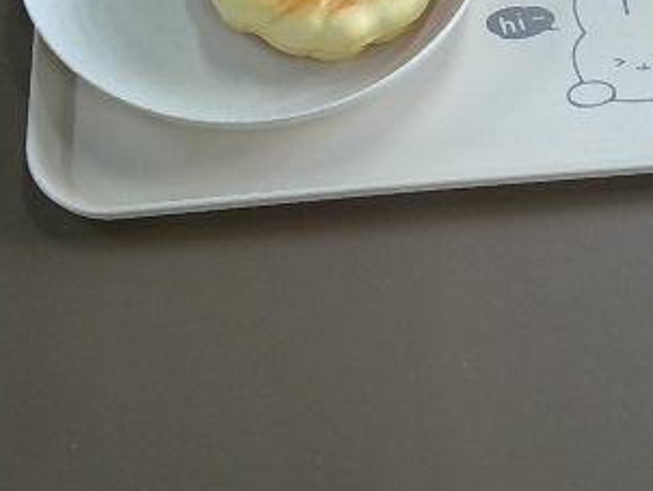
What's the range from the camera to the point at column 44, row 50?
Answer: 42.7 centimetres
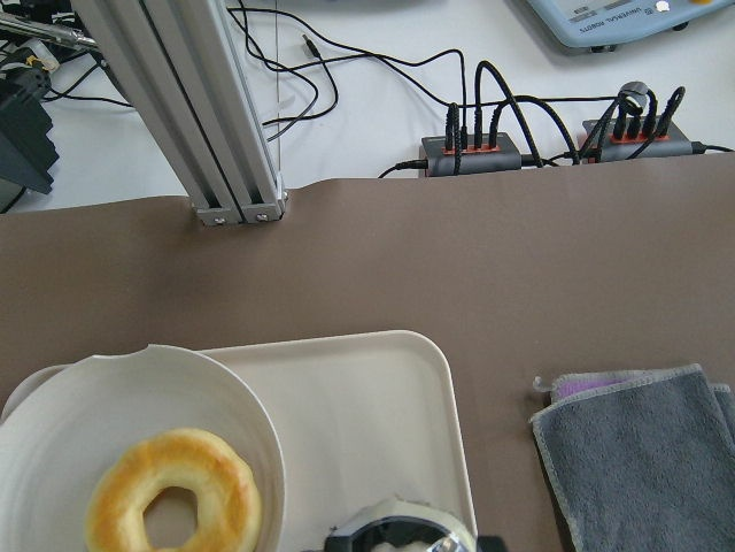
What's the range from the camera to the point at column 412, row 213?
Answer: 42.5 centimetres
